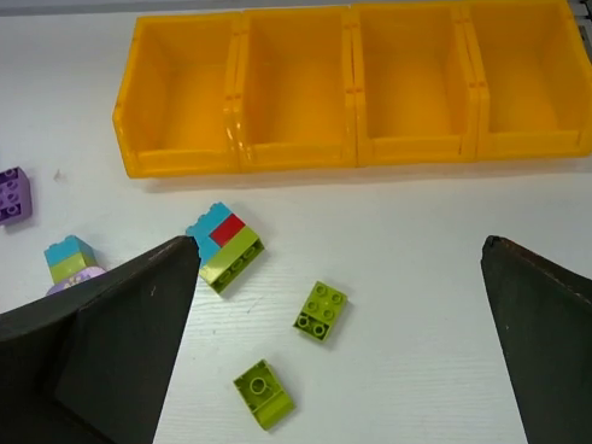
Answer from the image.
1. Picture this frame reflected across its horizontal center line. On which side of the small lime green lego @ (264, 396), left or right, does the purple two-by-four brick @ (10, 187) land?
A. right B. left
B.
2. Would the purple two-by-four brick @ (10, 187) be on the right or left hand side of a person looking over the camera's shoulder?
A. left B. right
A.
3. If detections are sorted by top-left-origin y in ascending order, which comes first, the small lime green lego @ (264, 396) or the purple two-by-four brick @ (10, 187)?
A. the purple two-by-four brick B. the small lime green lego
A.
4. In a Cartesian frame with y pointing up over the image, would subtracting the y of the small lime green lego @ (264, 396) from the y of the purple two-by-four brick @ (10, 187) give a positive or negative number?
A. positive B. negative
A.
